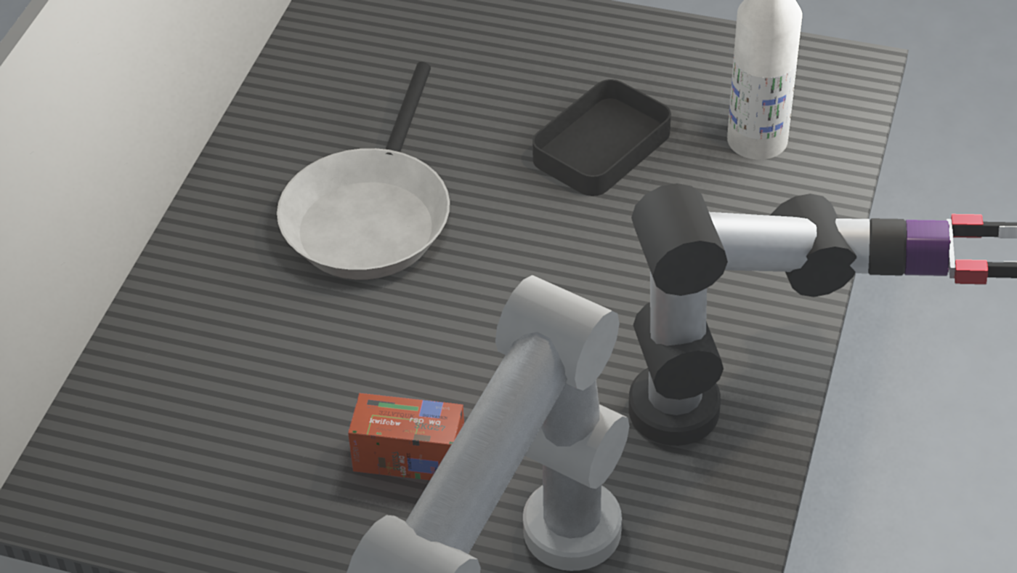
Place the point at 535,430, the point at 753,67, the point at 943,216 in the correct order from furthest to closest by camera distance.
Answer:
the point at 943,216, the point at 753,67, the point at 535,430

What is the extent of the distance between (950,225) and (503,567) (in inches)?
27.89

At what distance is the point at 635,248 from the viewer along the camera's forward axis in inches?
104.07

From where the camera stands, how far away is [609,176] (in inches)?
106.56

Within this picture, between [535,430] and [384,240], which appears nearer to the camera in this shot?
[535,430]

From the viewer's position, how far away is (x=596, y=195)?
271.6 centimetres

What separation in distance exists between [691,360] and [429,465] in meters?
0.349

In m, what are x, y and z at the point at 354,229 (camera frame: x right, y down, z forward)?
(-0.216, -0.080, 2.676)

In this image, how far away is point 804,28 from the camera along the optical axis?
13.421ft

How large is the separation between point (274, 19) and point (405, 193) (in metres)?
0.442

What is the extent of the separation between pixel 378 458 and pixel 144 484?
29.6 centimetres

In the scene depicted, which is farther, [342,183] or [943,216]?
[943,216]

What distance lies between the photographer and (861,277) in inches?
141.24

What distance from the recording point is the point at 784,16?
2586mm

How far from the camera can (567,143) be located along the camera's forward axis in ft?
9.149

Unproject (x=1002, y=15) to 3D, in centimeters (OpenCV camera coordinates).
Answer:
(106.4, -58.3, 410.5)

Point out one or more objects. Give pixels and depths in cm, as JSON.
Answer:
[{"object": "box", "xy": [402, 435], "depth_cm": 232.8}]

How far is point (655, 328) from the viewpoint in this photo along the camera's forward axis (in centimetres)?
229.7
